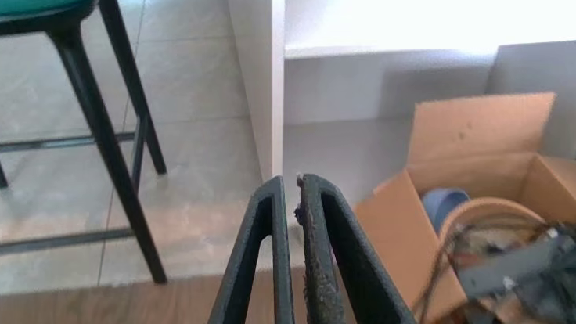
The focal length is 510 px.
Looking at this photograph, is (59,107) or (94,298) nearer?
(94,298)

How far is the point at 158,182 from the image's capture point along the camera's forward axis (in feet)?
4.036

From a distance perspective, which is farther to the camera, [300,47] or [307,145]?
[307,145]

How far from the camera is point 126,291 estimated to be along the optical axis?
0.955 m

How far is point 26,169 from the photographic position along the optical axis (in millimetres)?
1265

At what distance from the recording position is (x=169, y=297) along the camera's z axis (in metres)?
0.947

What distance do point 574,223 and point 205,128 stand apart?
0.930 m

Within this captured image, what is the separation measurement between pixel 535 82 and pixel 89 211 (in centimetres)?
99.2

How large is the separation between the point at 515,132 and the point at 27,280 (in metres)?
0.961

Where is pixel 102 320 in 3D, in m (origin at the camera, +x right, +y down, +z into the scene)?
(-0.346, 0.295, 0.902)

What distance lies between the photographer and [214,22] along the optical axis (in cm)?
204.5

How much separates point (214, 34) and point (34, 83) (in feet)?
2.199

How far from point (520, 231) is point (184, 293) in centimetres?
61.7

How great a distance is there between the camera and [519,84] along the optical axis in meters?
1.114

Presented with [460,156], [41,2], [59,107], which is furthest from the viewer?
[59,107]

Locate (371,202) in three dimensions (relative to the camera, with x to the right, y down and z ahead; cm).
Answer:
(14.9, 7.4, 92.3)

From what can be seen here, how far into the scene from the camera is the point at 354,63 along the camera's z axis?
1159 mm

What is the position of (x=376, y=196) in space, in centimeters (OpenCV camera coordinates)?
(15.9, 6.4, 92.1)

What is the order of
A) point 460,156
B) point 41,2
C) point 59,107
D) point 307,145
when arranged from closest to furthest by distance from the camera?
point 41,2 < point 460,156 < point 307,145 < point 59,107

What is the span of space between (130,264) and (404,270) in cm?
55.6

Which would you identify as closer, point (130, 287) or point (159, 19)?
point (130, 287)

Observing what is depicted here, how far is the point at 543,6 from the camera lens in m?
0.881

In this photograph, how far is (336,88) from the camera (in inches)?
46.85
